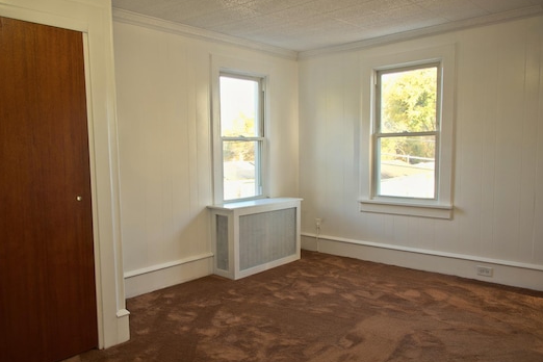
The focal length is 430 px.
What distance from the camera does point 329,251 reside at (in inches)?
207

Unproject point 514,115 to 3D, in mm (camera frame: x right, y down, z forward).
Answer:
(2175, -581, 3937)

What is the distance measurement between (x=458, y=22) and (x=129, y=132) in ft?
10.6

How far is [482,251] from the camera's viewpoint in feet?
13.7

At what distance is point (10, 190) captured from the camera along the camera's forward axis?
7.77 feet

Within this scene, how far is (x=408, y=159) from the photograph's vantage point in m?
4.66

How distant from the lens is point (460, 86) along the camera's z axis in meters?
4.21

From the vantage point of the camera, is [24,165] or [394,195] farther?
[394,195]

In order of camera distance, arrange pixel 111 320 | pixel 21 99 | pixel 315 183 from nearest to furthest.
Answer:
pixel 21 99
pixel 111 320
pixel 315 183

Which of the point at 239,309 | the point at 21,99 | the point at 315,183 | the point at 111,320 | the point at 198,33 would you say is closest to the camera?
the point at 21,99

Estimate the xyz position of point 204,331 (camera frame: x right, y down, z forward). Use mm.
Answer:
(-484, 1084, 3050)

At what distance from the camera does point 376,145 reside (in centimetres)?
489

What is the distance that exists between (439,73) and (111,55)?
3.16 m

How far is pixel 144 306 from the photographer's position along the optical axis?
3520 mm

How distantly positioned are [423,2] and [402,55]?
100cm

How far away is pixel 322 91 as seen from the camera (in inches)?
206

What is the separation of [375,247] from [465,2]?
2583 mm

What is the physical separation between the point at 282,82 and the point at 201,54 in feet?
4.16

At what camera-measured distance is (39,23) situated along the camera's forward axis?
2.45 metres

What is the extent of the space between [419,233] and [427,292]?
33.8 inches

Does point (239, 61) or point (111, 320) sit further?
point (239, 61)

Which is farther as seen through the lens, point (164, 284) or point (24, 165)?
point (164, 284)

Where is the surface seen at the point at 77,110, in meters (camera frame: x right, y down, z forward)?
(-1.20, -0.44, 2.63)
